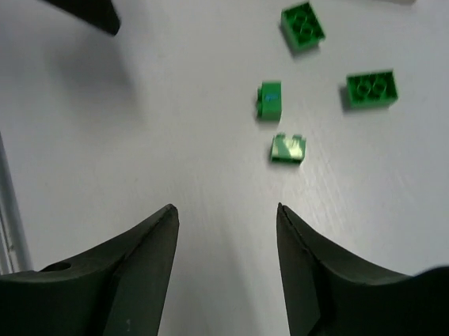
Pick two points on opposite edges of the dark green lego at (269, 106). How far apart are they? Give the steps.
Physical span ≈ 3.8 cm
Endpoints: (269, 82), (269, 120)
Span in pixels = 120 - 82 = 38 px
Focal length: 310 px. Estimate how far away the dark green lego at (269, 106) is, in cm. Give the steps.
Distance = focal length · physical span / span in pixels = 310 · 3.8 / 38 = 31.0 cm
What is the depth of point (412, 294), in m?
0.039
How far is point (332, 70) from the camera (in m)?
0.342
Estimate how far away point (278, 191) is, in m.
0.324
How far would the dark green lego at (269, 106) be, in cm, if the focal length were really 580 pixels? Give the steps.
Distance = focal length · physical span / span in pixels = 580 · 3.8 / 38 = 58.0 cm
